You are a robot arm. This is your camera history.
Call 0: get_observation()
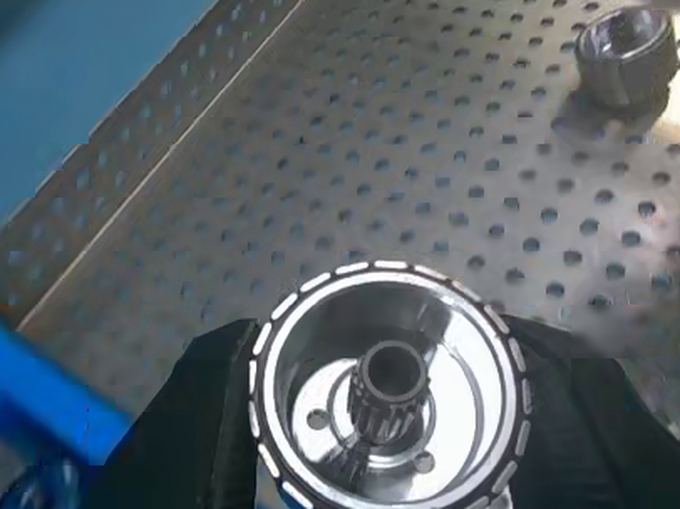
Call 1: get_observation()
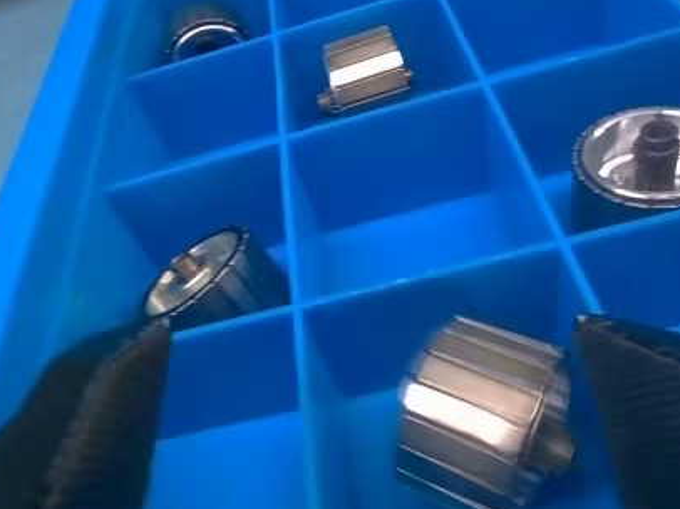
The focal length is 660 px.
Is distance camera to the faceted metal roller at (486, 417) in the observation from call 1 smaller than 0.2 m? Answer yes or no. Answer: yes
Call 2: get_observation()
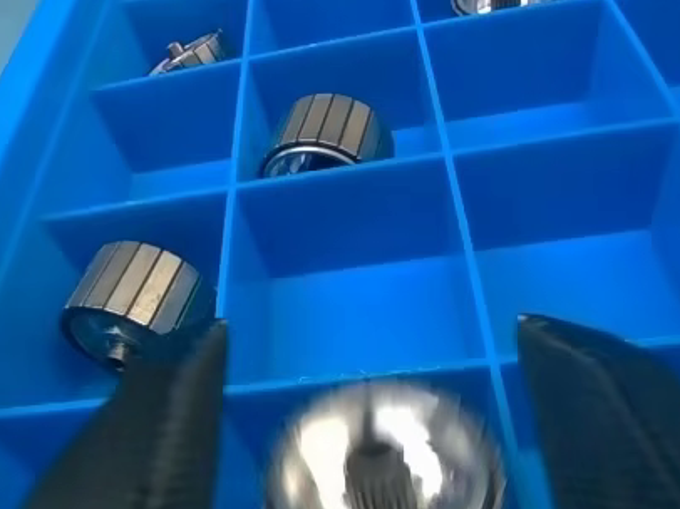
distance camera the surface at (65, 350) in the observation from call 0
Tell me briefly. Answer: Maybe 0.274 m.
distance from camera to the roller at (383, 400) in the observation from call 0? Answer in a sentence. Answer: It's about 0.085 m away.
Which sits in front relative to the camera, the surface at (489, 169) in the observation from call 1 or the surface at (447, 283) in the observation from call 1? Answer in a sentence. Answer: The surface at (447, 283) in the observation from call 1 is closest.
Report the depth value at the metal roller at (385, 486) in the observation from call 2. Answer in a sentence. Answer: I'd say 0.102 m.
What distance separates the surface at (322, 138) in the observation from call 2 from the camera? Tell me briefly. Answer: Depth: 0.174 m.
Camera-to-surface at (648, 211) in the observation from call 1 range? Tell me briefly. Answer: 0.143 m, roughly.
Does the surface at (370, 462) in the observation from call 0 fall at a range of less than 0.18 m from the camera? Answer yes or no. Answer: yes
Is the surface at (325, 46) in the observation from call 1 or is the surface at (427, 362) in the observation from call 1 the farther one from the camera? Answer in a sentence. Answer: I think the surface at (325, 46) in the observation from call 1.
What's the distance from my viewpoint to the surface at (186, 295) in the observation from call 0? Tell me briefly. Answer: Close to 0.278 m.
